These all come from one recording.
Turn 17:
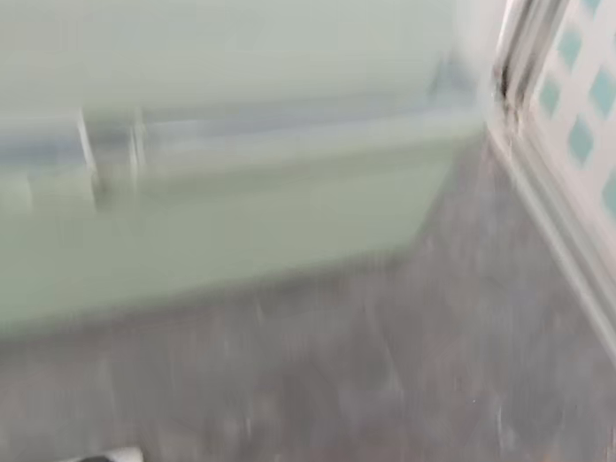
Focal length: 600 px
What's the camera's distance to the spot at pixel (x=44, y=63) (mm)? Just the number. 226
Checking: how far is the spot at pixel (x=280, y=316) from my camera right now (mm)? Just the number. 322
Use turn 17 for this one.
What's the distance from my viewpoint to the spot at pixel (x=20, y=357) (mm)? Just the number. 297
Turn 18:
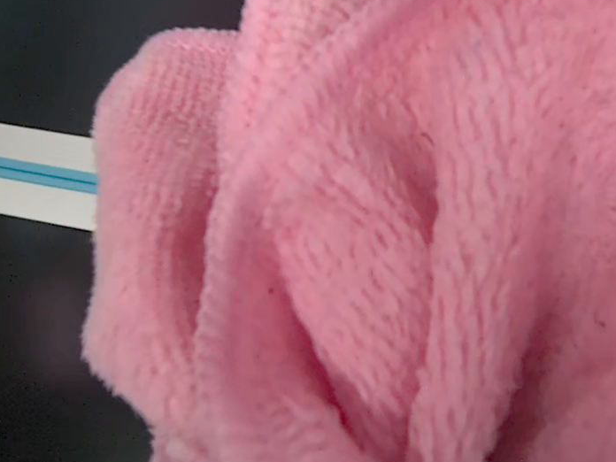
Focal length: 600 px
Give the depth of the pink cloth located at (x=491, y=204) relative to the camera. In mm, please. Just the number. 72
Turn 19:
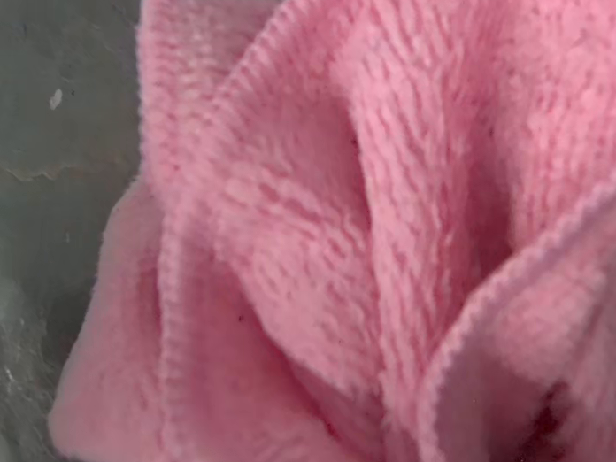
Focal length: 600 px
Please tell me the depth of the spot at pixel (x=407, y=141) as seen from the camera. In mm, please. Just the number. 71
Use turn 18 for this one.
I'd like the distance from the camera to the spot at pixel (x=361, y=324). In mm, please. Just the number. 78
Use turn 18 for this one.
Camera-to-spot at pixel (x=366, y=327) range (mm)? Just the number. 78
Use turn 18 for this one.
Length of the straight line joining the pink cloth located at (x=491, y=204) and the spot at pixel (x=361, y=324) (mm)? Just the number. 22
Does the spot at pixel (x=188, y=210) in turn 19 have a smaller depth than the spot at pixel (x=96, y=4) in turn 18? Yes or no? Yes
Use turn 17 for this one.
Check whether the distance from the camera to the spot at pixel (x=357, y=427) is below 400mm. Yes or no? Yes
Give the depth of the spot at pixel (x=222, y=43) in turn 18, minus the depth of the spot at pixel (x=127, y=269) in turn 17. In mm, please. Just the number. -189
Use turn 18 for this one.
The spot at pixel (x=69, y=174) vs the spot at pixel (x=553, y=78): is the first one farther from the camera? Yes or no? Yes
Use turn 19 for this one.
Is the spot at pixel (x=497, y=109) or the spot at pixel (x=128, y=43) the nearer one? spot at pixel (x=497, y=109)
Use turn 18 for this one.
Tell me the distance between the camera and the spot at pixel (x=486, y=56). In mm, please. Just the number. 72
